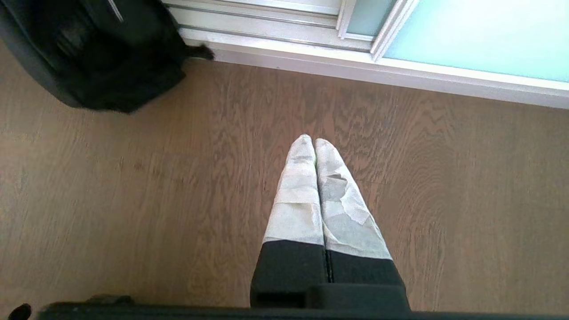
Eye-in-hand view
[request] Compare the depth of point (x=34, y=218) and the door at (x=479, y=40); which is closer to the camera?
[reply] The door at (x=479, y=40).
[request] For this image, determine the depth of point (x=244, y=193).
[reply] Approx. 62.5 centimetres.
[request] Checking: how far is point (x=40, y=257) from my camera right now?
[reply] Approx. 60.4 centimetres.
